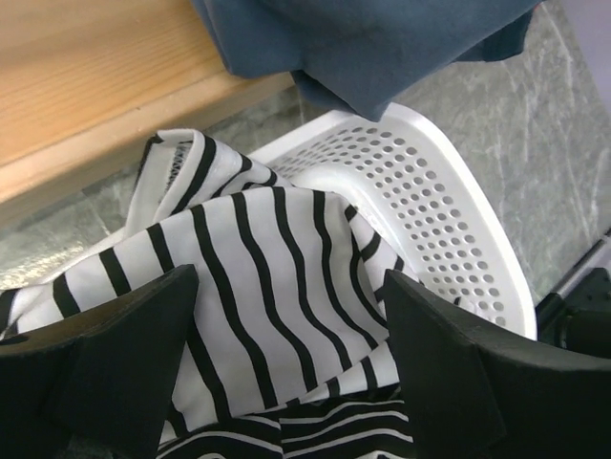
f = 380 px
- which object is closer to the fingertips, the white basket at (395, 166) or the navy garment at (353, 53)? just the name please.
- the navy garment
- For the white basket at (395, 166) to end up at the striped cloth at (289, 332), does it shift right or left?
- left
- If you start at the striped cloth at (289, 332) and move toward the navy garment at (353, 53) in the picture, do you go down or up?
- up
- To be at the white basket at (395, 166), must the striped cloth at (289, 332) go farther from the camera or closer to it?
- farther
